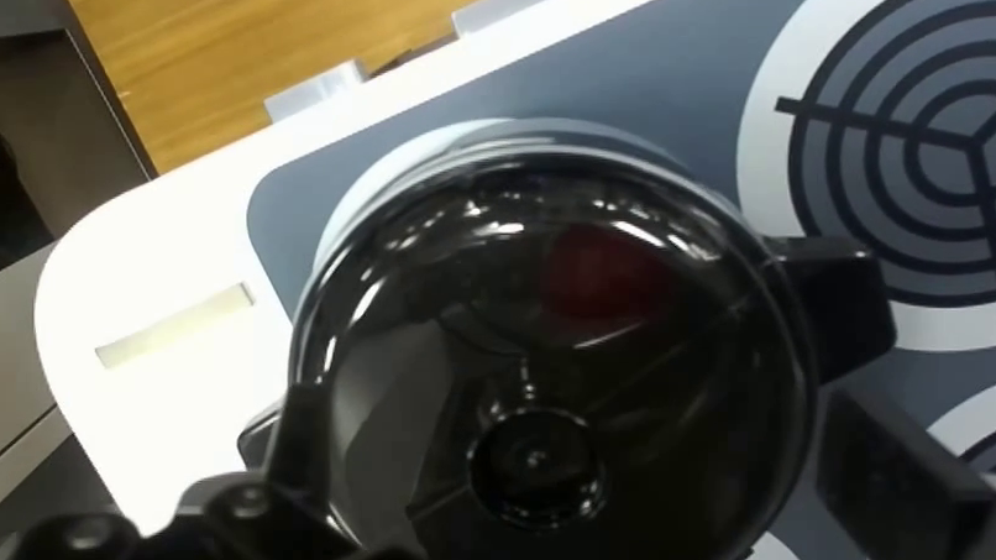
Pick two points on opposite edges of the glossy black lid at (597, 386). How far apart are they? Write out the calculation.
Physical size ≈ 12.1 cm
Opposite edges: (319, 271), (798, 470)
Size in the image = sqrt((798 - 319)^2 + (470 - 271)^2) = 519 px
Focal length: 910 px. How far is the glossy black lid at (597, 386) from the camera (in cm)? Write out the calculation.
Distance = focal length * physical size / size in the image = 910 * 12.1 / 519 = 21.2 cm
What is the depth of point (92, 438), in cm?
31.7
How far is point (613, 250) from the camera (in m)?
0.193
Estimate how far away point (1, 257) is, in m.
0.999
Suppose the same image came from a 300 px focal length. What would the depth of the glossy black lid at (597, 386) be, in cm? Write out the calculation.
Distance = focal length * physical size / size in the image = 300 * 12.1 / 519 = 7.0 cm
